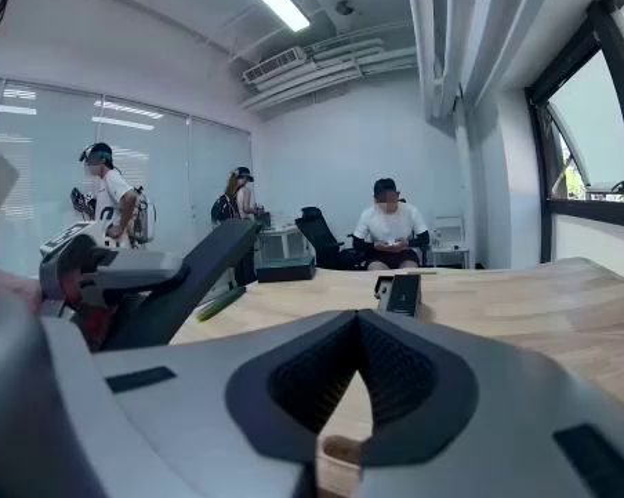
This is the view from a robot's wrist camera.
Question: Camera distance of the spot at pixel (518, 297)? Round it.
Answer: It's about 40 cm away.

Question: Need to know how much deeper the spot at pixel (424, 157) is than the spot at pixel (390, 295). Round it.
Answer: About 168 cm.

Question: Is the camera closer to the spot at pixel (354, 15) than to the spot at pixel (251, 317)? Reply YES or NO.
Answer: NO

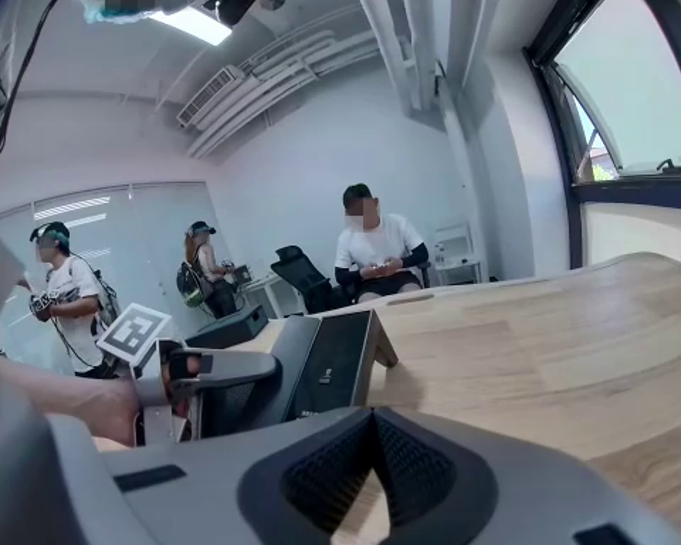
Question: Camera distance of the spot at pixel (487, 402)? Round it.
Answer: It's about 15 cm away.

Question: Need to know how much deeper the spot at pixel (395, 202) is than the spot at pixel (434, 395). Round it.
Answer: About 206 cm.

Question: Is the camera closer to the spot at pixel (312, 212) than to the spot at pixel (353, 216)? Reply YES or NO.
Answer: NO

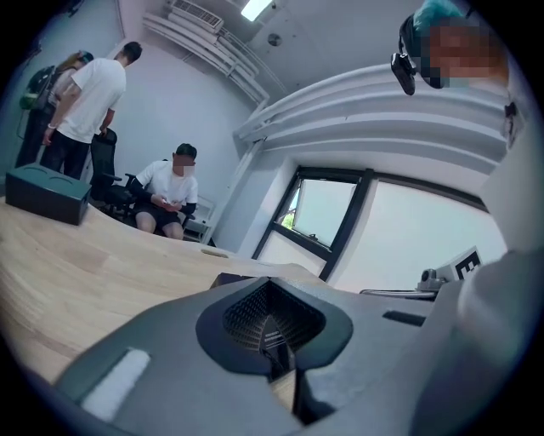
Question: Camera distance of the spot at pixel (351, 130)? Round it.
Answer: It's about 97 cm away.

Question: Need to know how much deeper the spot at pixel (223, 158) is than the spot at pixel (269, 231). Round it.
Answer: About 43 cm.

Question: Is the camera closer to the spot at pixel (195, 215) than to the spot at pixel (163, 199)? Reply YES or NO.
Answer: NO

